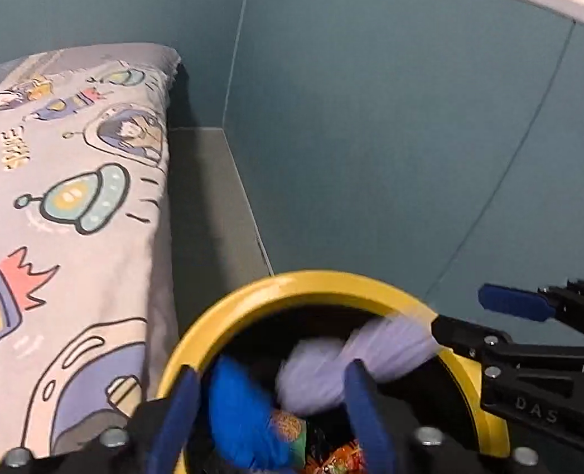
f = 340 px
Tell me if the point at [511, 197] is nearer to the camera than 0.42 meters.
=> yep
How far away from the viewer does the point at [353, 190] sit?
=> ~0.616 meters
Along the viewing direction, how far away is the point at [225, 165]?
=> ~1.456 meters
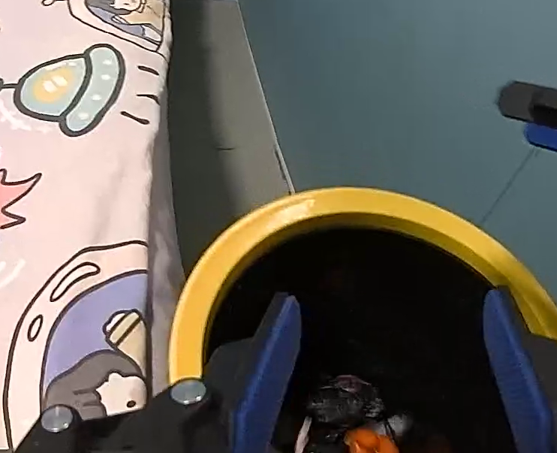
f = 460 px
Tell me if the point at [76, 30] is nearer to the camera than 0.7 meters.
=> yep
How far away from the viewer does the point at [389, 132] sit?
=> ~0.660 meters
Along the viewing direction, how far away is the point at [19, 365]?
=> ~0.269 meters
